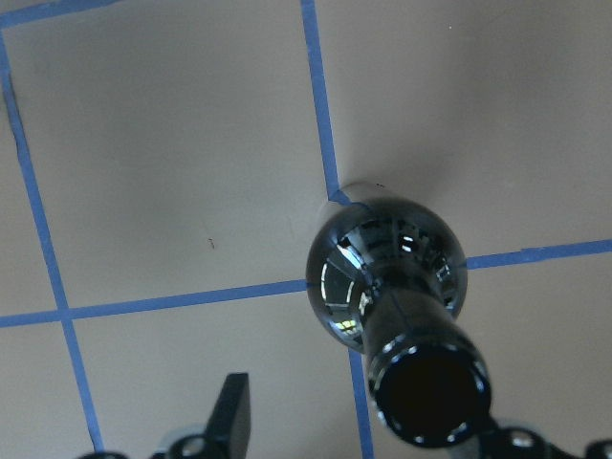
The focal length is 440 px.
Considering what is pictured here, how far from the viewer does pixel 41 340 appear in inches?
15.17

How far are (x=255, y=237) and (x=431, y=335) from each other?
254 mm

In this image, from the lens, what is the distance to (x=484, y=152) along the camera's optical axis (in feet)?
1.090

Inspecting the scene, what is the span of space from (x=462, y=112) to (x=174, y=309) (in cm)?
27.8

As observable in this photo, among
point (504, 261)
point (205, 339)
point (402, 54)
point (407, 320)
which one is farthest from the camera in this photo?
point (205, 339)

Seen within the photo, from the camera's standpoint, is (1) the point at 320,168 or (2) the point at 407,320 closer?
(2) the point at 407,320

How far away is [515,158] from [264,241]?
0.203 m

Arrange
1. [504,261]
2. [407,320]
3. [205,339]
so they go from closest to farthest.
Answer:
1. [407,320]
2. [504,261]
3. [205,339]

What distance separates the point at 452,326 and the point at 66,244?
0.346 metres

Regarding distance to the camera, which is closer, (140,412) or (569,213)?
(569,213)

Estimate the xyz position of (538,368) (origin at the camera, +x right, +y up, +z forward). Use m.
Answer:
(0.186, -0.116, 0.361)

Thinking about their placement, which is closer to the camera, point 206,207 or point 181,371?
point 206,207

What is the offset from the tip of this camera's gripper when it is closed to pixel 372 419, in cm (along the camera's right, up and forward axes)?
(4.1, -10.5, 21.8)

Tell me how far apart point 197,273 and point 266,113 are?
0.462ft

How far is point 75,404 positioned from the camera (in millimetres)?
395

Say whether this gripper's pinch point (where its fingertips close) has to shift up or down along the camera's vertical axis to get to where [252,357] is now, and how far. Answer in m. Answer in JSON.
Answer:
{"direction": "down", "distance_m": 0.051}

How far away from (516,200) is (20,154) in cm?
39.4

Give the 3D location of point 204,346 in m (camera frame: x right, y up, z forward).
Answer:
(-0.092, -0.102, 0.376)

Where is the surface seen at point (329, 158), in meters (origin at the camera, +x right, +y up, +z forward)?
(0.014, 0.053, 0.340)

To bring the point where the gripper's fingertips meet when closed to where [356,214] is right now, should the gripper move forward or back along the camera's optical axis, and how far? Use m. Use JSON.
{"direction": "forward", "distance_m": 0.042}

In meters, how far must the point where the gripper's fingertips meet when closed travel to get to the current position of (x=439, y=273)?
0.065

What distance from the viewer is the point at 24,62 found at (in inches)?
13.45

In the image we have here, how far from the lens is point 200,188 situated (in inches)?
13.83

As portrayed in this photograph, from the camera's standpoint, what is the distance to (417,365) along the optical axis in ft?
0.365

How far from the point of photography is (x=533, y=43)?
316mm

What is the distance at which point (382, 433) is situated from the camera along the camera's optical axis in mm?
380

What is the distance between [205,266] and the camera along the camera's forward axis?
14.29 inches
